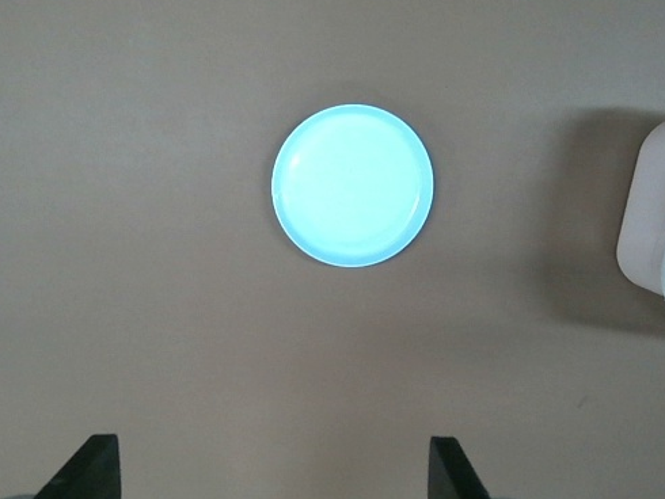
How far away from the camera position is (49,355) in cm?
64.9

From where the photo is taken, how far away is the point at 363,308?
0.645 metres

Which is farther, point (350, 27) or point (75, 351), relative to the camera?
point (75, 351)

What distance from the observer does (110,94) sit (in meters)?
0.612

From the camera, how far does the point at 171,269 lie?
25.08 inches

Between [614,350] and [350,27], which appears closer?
[350,27]

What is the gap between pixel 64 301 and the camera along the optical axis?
2.103 ft

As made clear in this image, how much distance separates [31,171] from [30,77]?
0.359 ft

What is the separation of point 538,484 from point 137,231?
599mm

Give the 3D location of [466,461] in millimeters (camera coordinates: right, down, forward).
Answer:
(34, 54, 134)

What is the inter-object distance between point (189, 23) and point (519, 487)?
0.700m

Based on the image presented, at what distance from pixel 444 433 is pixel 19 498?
568 mm

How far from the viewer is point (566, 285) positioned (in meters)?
0.643

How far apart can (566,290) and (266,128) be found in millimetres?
408

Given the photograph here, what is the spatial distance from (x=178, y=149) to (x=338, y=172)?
0.192 metres

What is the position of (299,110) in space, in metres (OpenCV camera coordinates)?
(-0.039, -0.161, 0.616)

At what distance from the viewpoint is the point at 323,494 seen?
0.674 m

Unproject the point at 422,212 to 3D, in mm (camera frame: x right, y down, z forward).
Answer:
(104, -43, 618)

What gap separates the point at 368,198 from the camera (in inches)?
24.52

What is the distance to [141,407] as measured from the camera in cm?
65.8

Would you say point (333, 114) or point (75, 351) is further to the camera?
point (75, 351)
